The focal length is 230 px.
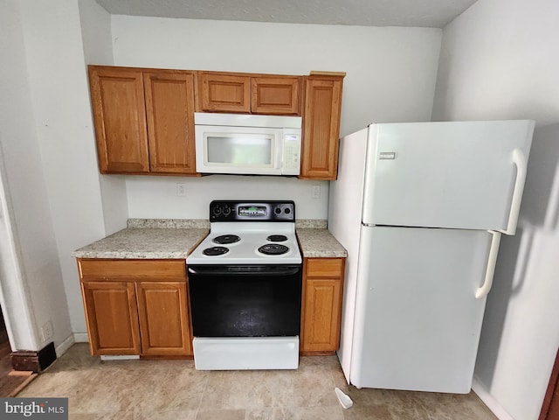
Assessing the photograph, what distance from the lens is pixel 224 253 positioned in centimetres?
166

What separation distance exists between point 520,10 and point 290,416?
9.07 ft

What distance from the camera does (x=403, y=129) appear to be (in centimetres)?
121

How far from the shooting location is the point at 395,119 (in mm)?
2109

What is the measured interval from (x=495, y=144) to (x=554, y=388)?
48.4 inches

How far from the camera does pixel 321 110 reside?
176cm

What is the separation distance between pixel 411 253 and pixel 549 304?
26.2 inches

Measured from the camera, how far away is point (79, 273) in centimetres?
160

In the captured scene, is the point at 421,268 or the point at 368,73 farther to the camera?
the point at 368,73

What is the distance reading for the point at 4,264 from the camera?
152cm

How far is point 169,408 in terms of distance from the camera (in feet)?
4.80

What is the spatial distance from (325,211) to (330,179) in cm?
42

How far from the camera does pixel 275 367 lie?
171 centimetres

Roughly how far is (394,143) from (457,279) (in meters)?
0.88

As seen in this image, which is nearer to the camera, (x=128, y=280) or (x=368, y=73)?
(x=128, y=280)

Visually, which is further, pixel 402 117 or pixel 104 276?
pixel 402 117

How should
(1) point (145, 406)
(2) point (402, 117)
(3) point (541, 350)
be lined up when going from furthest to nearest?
(2) point (402, 117) > (1) point (145, 406) > (3) point (541, 350)

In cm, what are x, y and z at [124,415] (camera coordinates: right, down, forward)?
(-95, 126, 142)

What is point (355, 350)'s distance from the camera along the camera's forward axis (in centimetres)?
149

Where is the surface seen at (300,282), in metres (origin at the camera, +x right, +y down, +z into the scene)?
(0.15, 0.52, 1.66)

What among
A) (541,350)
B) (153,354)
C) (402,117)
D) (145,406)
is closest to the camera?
(541,350)

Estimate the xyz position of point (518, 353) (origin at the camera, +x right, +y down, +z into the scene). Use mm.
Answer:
(1361, 814, 1312)

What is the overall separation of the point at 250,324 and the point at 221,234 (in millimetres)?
790
